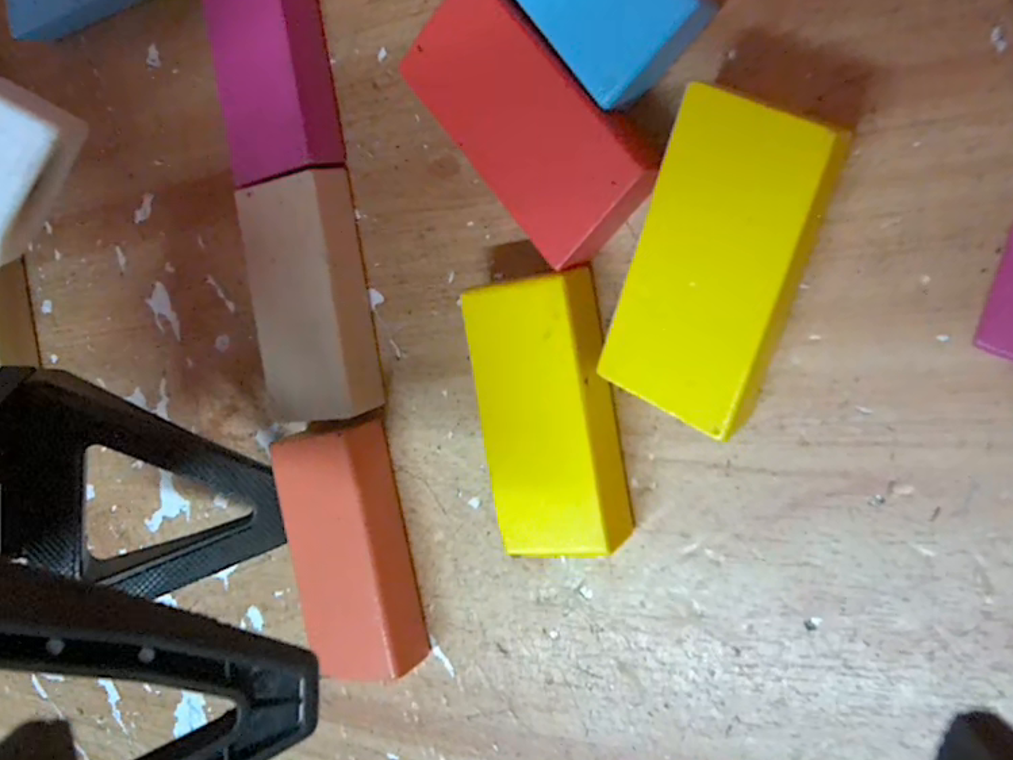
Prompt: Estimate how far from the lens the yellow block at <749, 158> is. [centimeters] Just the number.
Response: 17.2

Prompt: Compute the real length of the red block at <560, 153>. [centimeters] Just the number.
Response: 6.3

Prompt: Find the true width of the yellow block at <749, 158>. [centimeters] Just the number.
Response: 3.1

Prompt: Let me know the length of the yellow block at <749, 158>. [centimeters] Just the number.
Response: 5.9

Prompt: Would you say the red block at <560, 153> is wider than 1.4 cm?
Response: yep

